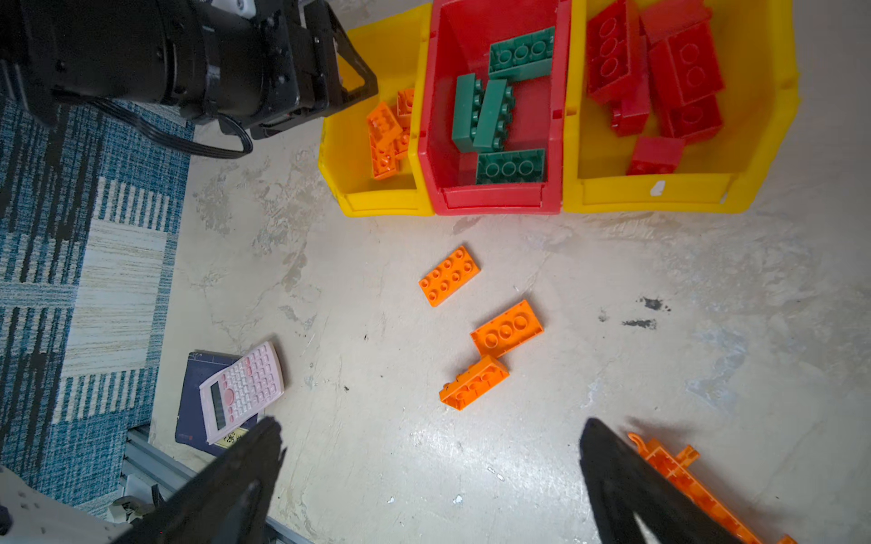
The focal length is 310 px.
Question: Which is the closer one to the gripper tips, the red bin at pixel column 495, row 203 or the red bricks at pixel column 683, row 70?
[1] the red bin [2] the red bricks
Answer: 1

Question: 100 mm forward along the gripper axis — would that still leave it short of the dark green bricks at pixel column 490, row 118?
[1] No [2] Yes
Answer: 2

Question: Based on this wrist cam shot, is the dark green bricks at pixel column 490, row 118 left of where the TCP is now?
[1] Yes [2] No
Answer: 2

Question: Homework: given the wrist camera view, must the robot's hand move up or down to point directly at the dark green bricks at pixel column 490, row 118?
[1] down [2] up
Answer: 2

